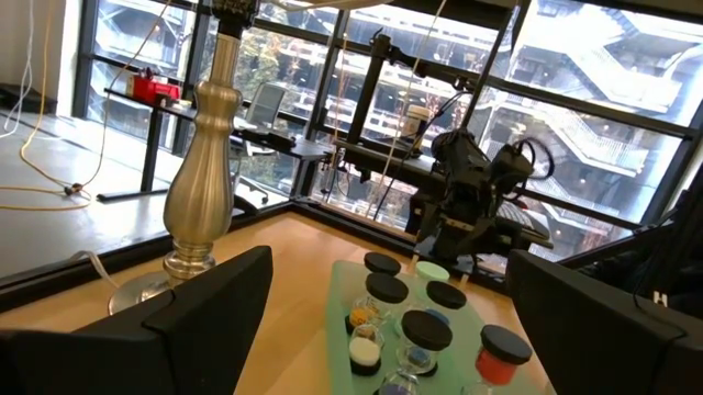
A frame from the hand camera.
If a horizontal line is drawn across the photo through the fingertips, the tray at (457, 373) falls below it.
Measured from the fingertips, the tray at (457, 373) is 38 cm away.
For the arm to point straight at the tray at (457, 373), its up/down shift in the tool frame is 29 cm down.
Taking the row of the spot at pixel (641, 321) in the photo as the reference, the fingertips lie above it.
